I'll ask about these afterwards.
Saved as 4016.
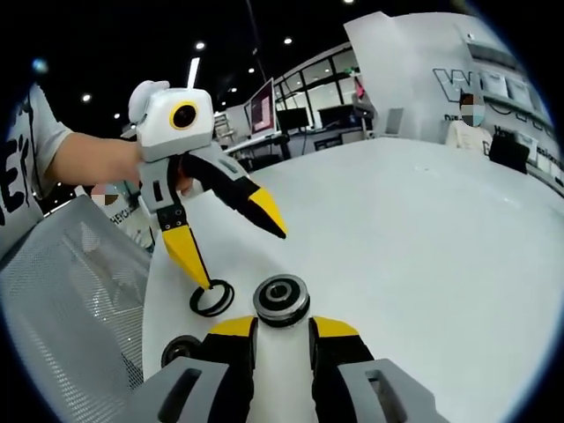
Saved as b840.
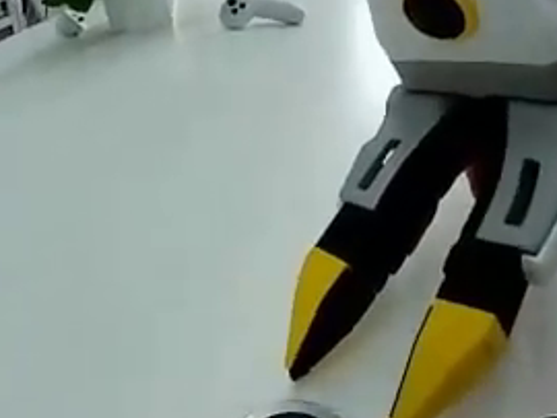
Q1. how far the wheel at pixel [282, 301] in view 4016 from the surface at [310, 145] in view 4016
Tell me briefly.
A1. Approximately 2.13 meters.

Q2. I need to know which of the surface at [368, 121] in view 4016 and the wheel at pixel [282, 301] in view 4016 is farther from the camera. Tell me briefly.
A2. The surface at [368, 121] in view 4016, it's more distant.

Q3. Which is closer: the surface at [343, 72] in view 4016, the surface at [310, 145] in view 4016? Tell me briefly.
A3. the surface at [310, 145] in view 4016

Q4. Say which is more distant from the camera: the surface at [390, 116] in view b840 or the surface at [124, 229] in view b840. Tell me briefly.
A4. Looks like the surface at [124, 229] in view b840.

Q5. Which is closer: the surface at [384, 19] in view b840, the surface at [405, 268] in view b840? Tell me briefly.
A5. The nearer one is the surface at [384, 19] in view b840.

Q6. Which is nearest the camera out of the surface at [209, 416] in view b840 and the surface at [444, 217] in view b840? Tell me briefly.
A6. It's the surface at [209, 416] in view b840.

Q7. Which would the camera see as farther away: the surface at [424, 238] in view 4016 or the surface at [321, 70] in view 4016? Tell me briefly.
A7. I think the surface at [321, 70] in view 4016.

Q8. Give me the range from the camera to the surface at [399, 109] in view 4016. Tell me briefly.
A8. About 1.50 meters.

